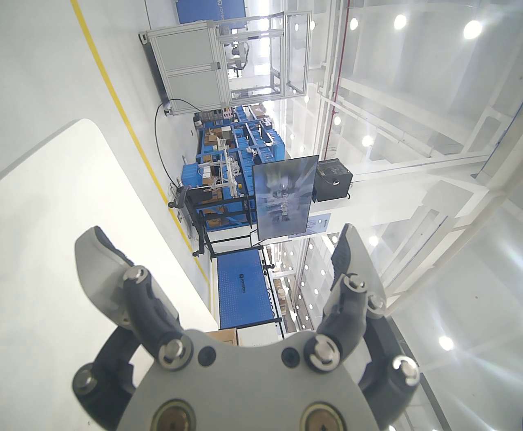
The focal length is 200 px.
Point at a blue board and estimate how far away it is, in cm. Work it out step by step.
Position in the image: (242, 289)
Edge pixels: (236, 252), (247, 324)
Size in the image = sqrt((247 - 236)^2 + (324 - 252)^2) = 73 px
Actual size ≈ 144.8 cm
Depth = focal length * actual size / size in the image = 200 * 144.8 / 73 = 396.7 cm
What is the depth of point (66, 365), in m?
0.182
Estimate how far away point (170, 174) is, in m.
2.516
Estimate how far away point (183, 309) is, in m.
0.552
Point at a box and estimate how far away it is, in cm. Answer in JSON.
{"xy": [226, 336], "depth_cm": 38.1}
